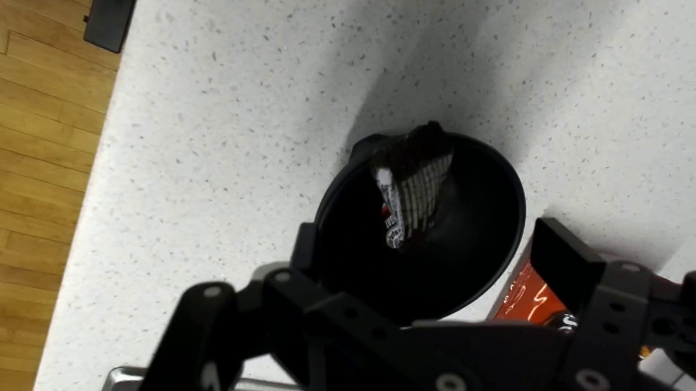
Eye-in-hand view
1. Need the farther of pixel (286, 85) and the green rectangular packet located at (416, 189) from the camera.
Pixel (286, 85).
2. Depth reading at pixel (185, 192) in cm?
Around 23.8 centimeters.
3. Depth reading at the black bowl located at (479, 233) in cm?
Around 25.3 centimeters.
4. Is pixel (498, 20) or is pixel (291, 266) the farther one from the camera?
Pixel (498, 20).
5. I want to know how far pixel (304, 178) is from the camera. Give it in cm.
Around 25.1 centimeters.
6. Pixel (510, 30) — depth in cm?
Around 23.8 centimeters.
7. Judge whether pixel (498, 134) lies more than 50 centimeters away from the camera. Return a boolean.
False
